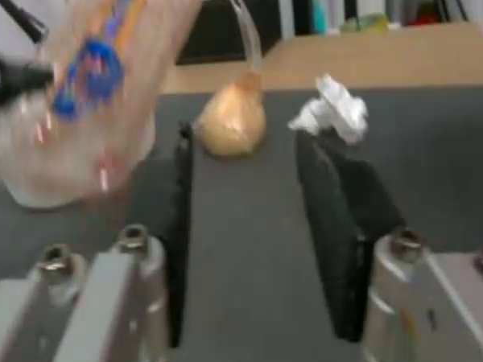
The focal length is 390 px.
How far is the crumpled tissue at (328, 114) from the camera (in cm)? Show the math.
Physical size ≈ 7.0 cm
Opposite edges: (308, 101), (363, 137)
Size in pixels = √((363 − 308)² + (137 − 101)²) = 66 px
Depth = focal length × physical size ÷ size in pixels = 390 × 7.0 ÷ 66 = 41.4 cm
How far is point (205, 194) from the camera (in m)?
0.400
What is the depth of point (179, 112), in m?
0.615
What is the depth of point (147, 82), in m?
0.291
